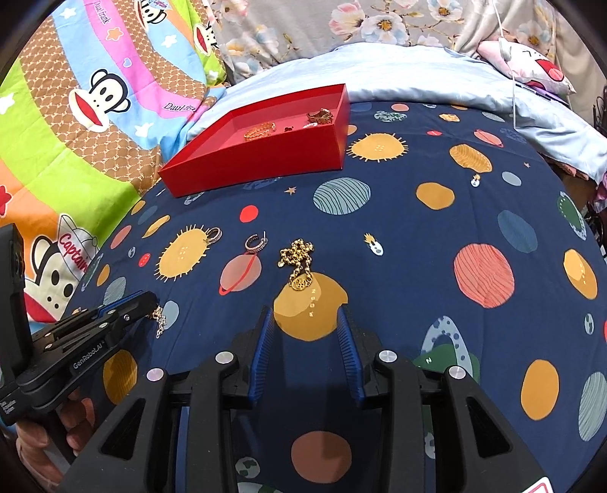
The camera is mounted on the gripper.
- point <439, 291> depth value: 12.1 centimetres.
- sensor-to-point <275, 286> distance: 15.7 centimetres.
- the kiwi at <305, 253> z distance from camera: Kiwi not found.
